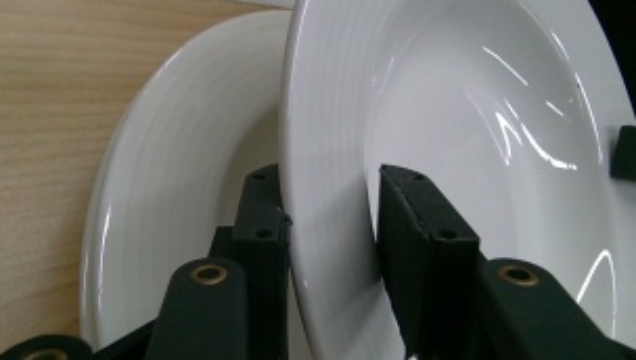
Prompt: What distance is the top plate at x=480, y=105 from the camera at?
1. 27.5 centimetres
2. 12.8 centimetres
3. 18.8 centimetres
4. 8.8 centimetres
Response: 3.

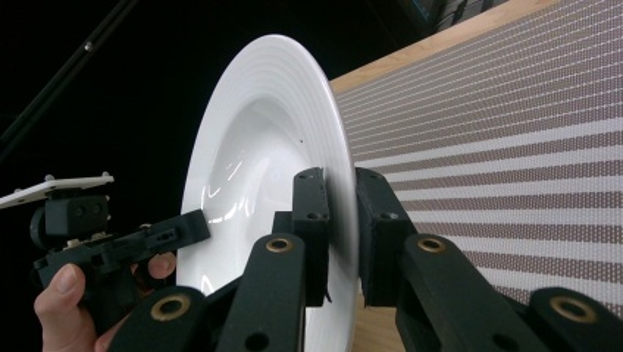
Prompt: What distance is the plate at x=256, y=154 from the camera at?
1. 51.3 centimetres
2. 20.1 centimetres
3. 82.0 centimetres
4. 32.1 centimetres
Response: 2.

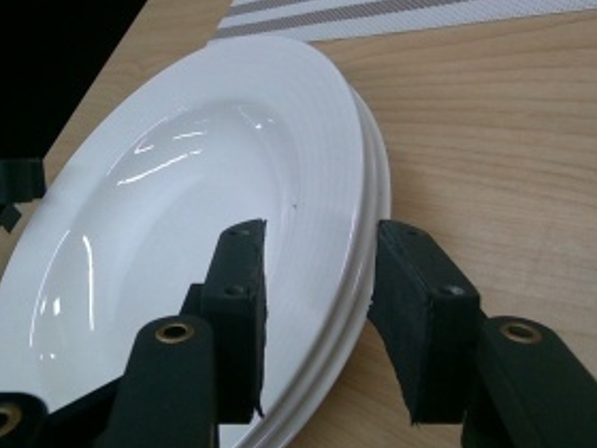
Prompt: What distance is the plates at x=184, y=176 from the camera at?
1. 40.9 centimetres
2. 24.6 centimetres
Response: 2.

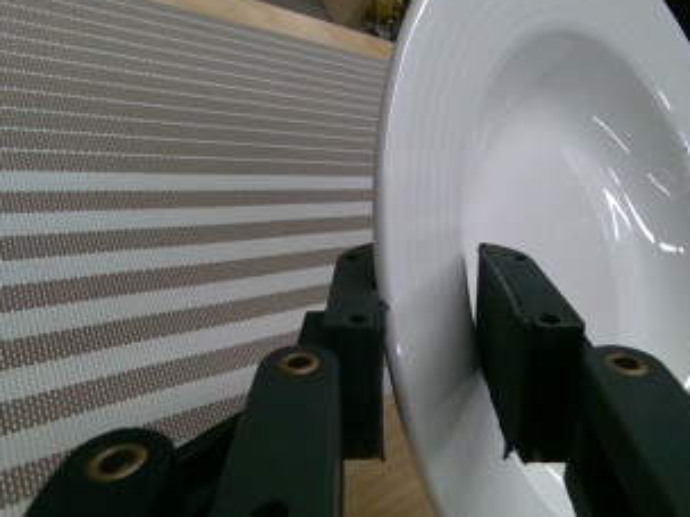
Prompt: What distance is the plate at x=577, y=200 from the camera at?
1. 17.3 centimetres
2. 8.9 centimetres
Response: 1.

